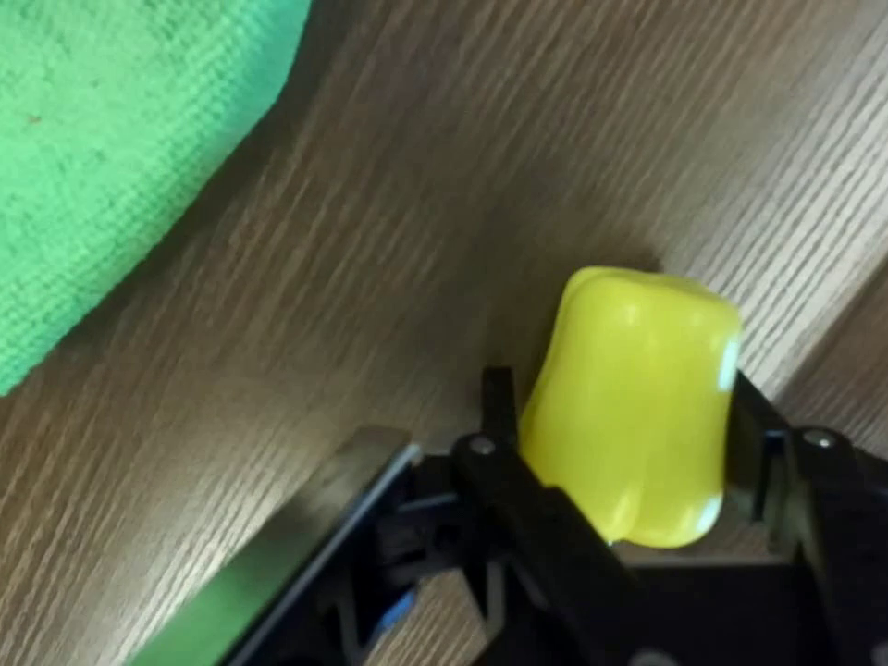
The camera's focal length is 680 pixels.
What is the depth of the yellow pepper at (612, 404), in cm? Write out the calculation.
True span ≈ 4.3 cm
Edge pixels: (531, 393), (728, 420)
Span in the image = √((728 - 531)² + (420 - 393)²) = 199 px
Depth = focal length · true span / span in the image = 680 · 4.3 / 199 = 14.7 cm
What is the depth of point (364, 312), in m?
0.16
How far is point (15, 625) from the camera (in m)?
0.18
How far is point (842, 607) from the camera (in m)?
0.08
